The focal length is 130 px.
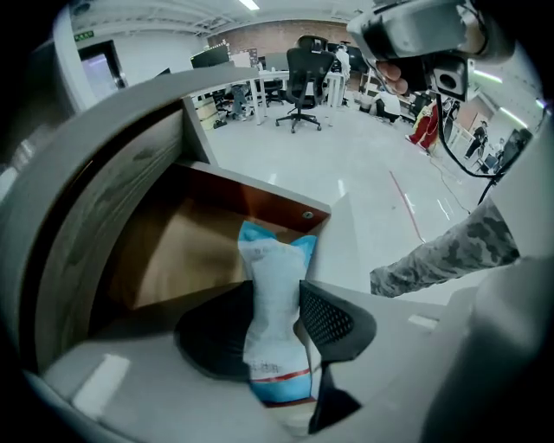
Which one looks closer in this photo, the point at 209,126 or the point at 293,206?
the point at 293,206

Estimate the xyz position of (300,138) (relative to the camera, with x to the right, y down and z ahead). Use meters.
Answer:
(0.297, -0.982, 1.448)

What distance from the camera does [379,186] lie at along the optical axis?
978 millimetres

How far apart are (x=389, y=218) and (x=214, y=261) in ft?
3.754

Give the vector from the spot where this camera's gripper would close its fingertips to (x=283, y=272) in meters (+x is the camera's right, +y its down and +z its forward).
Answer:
(-0.002, -0.009, -0.009)

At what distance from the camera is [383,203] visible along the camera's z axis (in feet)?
2.877

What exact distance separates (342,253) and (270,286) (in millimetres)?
67

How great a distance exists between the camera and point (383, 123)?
2002mm

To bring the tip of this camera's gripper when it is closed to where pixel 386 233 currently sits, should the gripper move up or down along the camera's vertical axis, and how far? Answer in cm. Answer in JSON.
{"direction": "down", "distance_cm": 4.9}

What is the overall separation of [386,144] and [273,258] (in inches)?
92.25

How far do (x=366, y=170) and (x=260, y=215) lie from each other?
1388 millimetres

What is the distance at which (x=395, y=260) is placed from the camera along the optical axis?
0.647m

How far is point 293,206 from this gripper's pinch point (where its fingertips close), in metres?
0.074

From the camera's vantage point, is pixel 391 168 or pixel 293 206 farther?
pixel 391 168

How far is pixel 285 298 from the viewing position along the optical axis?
3.70 inches

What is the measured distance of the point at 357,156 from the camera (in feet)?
4.033

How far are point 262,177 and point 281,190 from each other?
1.008m

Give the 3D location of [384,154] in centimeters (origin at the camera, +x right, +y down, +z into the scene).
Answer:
(135.8, -80.7, 126.5)

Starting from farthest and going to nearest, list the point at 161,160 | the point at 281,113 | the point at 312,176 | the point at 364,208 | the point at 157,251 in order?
the point at 281,113 → the point at 312,176 → the point at 364,208 → the point at 157,251 → the point at 161,160

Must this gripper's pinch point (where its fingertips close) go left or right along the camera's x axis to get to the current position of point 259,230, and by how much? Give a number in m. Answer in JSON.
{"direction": "left", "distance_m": 0.024}

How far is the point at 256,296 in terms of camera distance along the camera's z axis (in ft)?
0.311

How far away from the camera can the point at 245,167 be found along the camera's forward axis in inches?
46.56

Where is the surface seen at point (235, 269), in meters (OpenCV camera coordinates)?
(-0.045, 0.055, 0.131)

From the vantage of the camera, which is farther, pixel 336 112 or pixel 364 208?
pixel 336 112

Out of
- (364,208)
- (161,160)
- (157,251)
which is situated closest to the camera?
(161,160)

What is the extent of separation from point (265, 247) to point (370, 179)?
1.321 meters

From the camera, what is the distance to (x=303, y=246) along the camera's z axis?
4.57 inches
